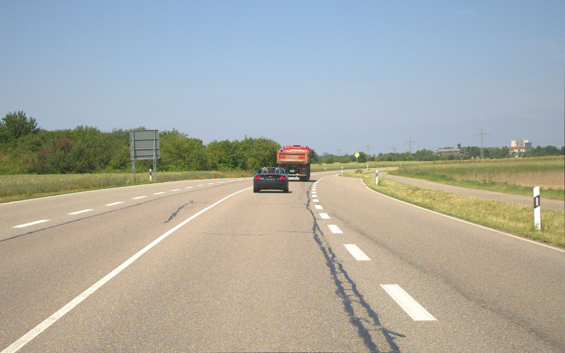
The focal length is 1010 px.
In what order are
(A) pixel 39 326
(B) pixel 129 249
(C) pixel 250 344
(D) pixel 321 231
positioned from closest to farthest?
(C) pixel 250 344, (A) pixel 39 326, (B) pixel 129 249, (D) pixel 321 231

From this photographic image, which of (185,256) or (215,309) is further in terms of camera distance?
(185,256)

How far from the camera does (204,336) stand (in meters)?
8.82

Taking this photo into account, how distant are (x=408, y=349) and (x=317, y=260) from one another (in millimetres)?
7367

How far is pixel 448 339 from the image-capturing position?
28.8ft

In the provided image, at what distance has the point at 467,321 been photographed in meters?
9.82

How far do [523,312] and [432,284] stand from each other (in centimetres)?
244

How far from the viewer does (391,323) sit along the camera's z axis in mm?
9749

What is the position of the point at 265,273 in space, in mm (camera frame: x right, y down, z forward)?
(-206, 1378, 13958)

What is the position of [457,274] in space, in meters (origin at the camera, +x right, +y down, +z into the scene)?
(2.47, 1.40, 14.10)

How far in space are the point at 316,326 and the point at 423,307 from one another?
1.77 metres

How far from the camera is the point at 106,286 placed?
40.3ft

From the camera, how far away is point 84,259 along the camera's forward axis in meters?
15.5

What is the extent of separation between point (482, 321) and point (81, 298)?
4.37 meters

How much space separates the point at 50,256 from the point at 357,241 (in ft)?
20.6

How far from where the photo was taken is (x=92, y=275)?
1342cm

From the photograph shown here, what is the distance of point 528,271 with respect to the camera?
14.5 meters

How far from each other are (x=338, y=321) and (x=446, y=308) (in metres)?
1.47

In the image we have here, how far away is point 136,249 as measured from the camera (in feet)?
57.1

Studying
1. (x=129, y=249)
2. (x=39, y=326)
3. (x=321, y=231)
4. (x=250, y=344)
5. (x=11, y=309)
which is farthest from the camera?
(x=321, y=231)

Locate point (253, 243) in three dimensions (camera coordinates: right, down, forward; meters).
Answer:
(-0.51, 1.31, 18.97)

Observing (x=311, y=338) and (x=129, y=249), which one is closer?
(x=311, y=338)

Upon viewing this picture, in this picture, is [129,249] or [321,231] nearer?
[129,249]
